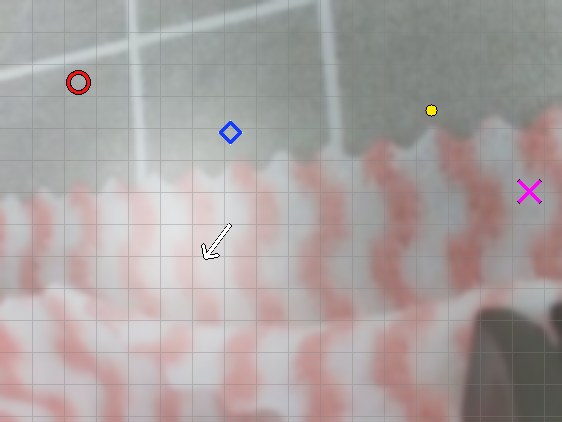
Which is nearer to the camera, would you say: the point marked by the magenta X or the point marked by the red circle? the point marked by the magenta X
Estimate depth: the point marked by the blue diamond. 17.4cm
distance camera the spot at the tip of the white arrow 17.2cm
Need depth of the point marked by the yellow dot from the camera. 15.7cm
